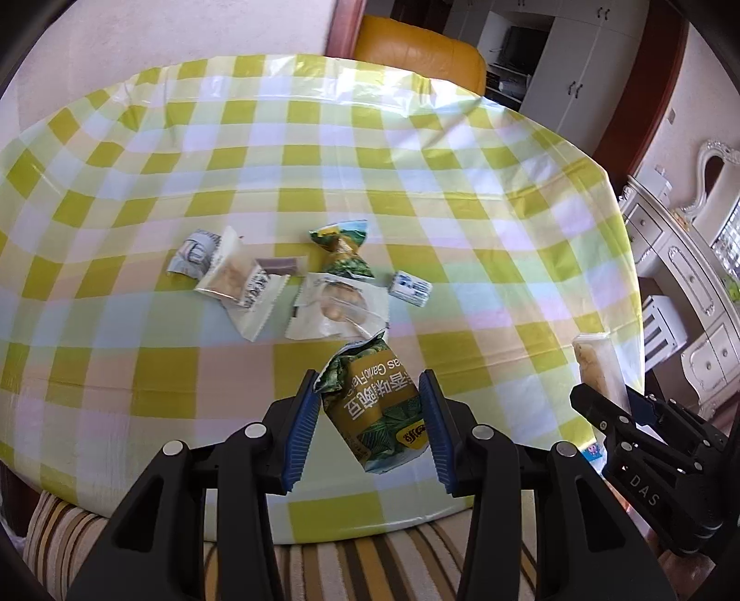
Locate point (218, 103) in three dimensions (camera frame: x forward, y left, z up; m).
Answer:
(0.341, 0.261, 0.350)

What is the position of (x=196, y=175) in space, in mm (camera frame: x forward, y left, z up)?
(311, 243, 184)

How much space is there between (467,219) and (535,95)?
86.66 inches

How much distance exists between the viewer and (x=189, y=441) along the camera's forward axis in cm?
14.2

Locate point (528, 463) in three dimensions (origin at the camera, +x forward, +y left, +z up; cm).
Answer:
(6.3, -4.4, -4.4)

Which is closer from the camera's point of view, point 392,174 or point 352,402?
point 352,402

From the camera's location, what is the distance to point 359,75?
0.398 m

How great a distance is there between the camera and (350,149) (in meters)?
0.399

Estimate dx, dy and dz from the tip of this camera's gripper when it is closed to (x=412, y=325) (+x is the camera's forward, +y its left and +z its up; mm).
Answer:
(107, -35, 20)

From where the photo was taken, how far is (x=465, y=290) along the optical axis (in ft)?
0.916

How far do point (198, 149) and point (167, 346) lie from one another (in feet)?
1.111

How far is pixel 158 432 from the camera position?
13.8 centimetres

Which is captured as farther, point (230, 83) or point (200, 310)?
point (230, 83)

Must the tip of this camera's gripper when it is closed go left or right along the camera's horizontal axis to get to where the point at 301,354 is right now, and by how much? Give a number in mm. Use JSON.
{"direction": "left", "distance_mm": 50}

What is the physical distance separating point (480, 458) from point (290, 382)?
0.148 metres

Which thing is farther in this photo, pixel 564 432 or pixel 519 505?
pixel 564 432

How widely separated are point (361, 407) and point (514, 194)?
430mm

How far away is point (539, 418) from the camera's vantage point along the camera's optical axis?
0.204m

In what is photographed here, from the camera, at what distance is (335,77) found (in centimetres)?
39.0

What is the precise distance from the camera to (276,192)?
319 mm

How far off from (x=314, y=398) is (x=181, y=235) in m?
0.257

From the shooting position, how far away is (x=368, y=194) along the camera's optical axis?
0.351 meters

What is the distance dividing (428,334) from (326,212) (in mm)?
182

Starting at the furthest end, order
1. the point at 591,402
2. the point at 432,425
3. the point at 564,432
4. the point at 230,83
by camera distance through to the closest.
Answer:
the point at 230,83
the point at 564,432
the point at 591,402
the point at 432,425

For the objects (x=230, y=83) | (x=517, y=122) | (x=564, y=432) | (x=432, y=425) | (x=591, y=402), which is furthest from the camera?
(x=517, y=122)

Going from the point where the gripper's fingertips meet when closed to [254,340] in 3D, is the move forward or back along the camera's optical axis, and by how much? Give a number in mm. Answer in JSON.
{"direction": "forward", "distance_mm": 67}

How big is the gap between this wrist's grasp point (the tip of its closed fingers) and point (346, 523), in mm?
97
